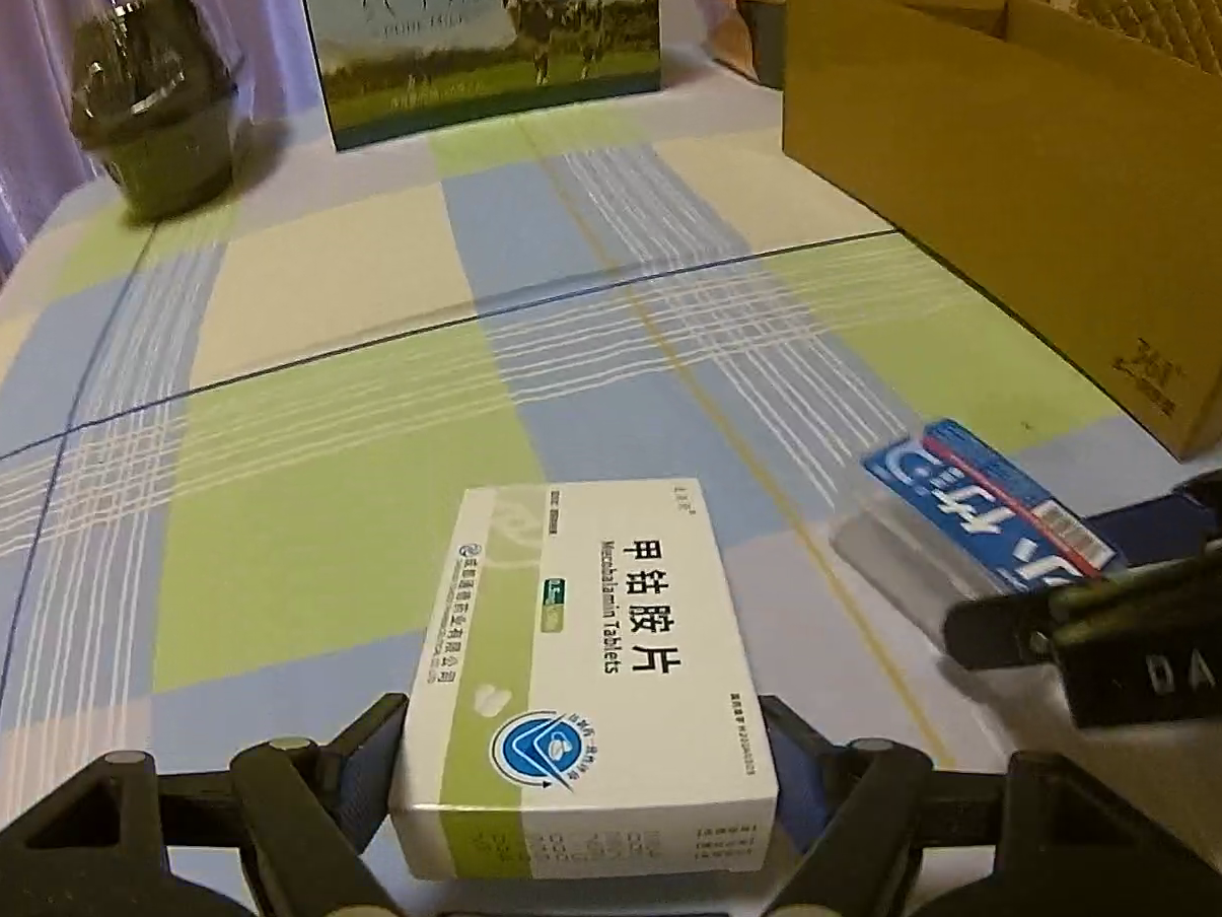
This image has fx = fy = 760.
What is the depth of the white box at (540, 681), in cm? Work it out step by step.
True size: about 6.5 cm
Edges: (414, 687), (749, 672)
Size in pixels = sqrt((749 - 414)^2 + (687 - 672)^2) = 335 px
Distance from the camera = focal length * true size / size in pixels = 760 * 6.5 / 335 = 14.7 cm
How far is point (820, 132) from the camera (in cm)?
41.1
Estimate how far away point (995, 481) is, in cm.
20.4
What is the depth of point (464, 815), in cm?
12.1
